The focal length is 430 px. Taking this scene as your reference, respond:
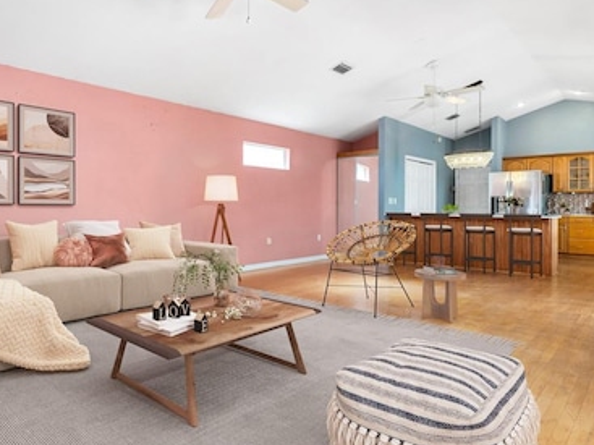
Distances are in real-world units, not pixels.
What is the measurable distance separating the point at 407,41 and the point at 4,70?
4672 millimetres

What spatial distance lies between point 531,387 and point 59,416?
2633 millimetres

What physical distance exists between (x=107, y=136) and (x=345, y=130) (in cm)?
479

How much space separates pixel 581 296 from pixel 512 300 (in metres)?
0.93

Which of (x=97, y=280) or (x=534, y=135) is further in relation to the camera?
(x=534, y=135)

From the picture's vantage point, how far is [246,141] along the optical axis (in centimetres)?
689

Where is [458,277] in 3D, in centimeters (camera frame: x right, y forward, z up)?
(136, 403, -47)

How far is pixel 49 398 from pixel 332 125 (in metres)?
6.72

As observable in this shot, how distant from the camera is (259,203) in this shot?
23.5 feet

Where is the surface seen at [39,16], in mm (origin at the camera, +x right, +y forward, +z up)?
(-2309, 3544, 1842)

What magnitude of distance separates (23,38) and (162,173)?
2.31 m

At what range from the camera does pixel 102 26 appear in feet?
12.7

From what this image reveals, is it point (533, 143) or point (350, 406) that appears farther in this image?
point (533, 143)

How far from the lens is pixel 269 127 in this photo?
728cm

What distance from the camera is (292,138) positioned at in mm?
7753

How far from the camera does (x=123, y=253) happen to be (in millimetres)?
4324

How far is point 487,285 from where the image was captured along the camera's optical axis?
20.0 feet

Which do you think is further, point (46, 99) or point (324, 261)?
point (324, 261)

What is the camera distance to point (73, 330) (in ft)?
11.2

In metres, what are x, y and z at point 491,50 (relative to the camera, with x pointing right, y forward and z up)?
(2.65, 6.55, 2.42)

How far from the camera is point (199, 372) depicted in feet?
8.74

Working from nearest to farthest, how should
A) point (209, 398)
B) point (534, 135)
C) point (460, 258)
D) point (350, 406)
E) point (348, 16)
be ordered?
point (350, 406), point (209, 398), point (348, 16), point (460, 258), point (534, 135)

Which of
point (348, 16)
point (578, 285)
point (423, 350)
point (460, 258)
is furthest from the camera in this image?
point (460, 258)
